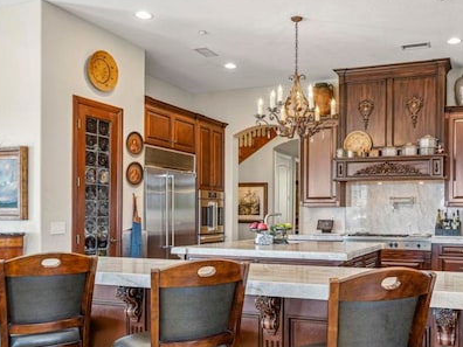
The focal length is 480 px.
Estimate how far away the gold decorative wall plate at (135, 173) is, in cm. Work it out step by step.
Opposite edges: (134, 161), (134, 186)
True size ≈ 27.6 cm
Apparent size = 186 - 161 = 25 px
Depth = focal length · true size / apparent size = 480 · 27.6 / 25 = 529.9 cm
